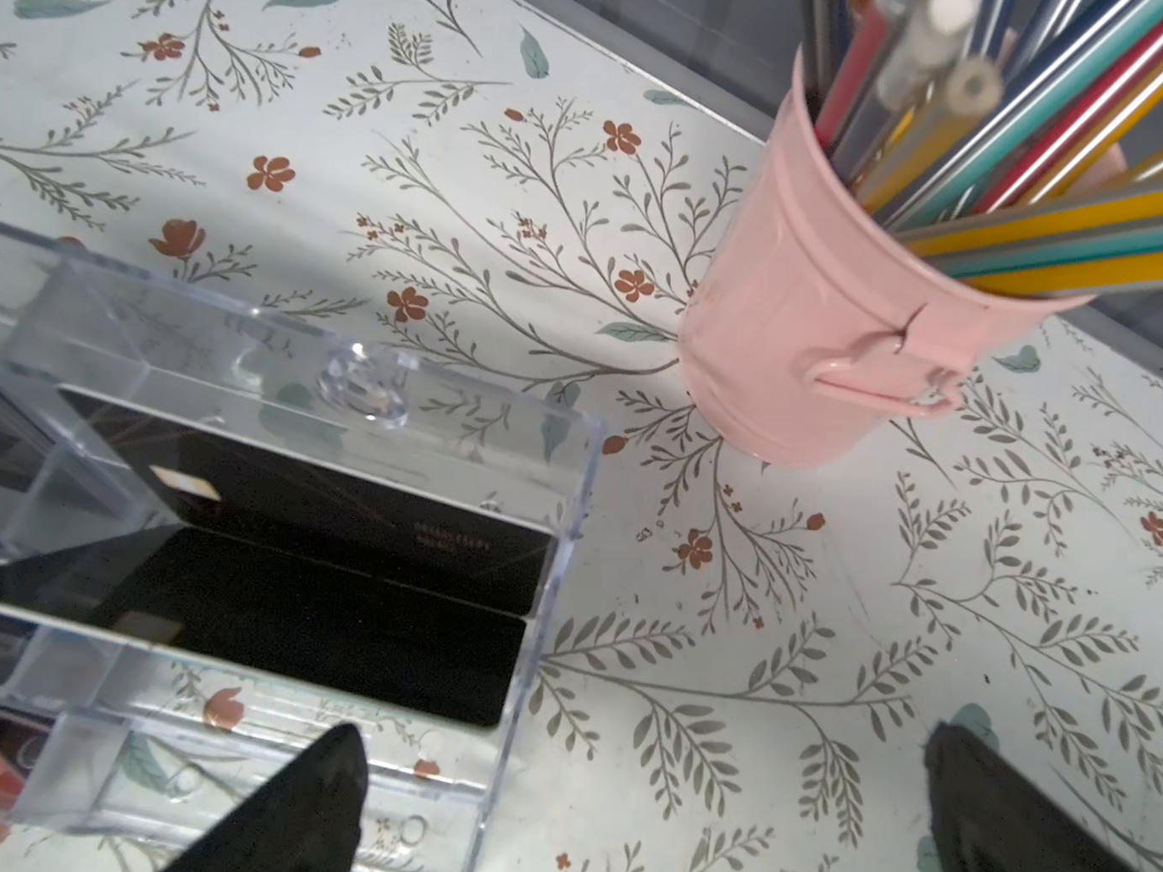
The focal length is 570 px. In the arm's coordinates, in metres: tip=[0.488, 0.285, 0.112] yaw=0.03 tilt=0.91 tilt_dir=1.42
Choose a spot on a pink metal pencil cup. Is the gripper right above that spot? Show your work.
Pink metal pencil cup: at (820, 333)
Spot straight below the gripper: (576, 733)
Error right in the image: about 0.053 m
Error up in the image: about 0.094 m
Image right, in the arm's axes = (cos(yaw), sin(yaw)) = (cos(0.03), sin(0.03)) = (1.000, 0.030)
Image up, in the arm's axes = (-sin(yaw), cos(yaw)) = (-0.030, 1.000)
Move = error right * image right + error up * image up = 0.053 * (1.000, 0.030) + 0.094 * (-0.030, 1.000) = (0.050, 0.096) m
Target = tip + move = (0.488, 0.285) + (0.050, 0.096) = (0.538, 0.381) m
Length of the move = sqrt(0.050^2 + 0.096^2) = 0.108 m
Lined up (within 0.02 m)? 0.108 >= 0.02, so no
